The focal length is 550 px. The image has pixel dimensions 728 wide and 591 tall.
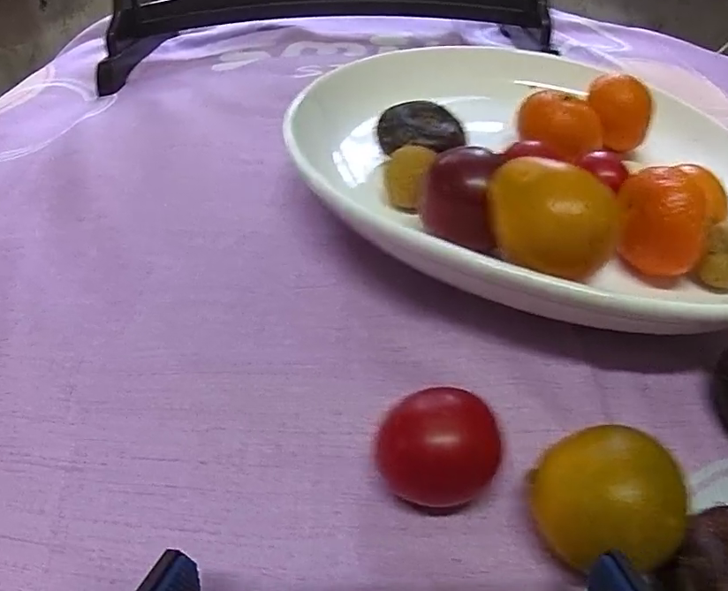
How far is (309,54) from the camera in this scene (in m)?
0.387

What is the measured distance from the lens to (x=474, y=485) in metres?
0.125

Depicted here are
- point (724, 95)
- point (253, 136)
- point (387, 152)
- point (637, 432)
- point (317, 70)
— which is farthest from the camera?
point (724, 95)

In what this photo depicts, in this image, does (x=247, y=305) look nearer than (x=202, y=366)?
No

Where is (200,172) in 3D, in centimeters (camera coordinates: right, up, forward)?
(-8.0, 6.3, 25.8)

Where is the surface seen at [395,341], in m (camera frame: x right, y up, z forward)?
(0.010, -0.015, 0.177)

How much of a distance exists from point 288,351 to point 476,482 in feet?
0.252

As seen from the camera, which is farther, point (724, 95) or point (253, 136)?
point (724, 95)

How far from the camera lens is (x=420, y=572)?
0.121 metres

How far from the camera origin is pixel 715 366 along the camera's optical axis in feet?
0.562

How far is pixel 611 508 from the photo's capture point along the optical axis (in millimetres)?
106

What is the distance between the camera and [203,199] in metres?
0.240

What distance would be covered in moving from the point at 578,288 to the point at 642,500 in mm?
62

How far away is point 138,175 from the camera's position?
26.0 cm

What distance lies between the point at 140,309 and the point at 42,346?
40 millimetres

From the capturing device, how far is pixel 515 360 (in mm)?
171

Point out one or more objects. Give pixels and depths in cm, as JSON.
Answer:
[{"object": "yellow-orange fruit", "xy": [610, 497], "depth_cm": 10.7}, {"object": "red tomato", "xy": [438, 447], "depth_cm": 12.4}]

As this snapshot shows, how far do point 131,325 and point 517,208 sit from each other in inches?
5.31
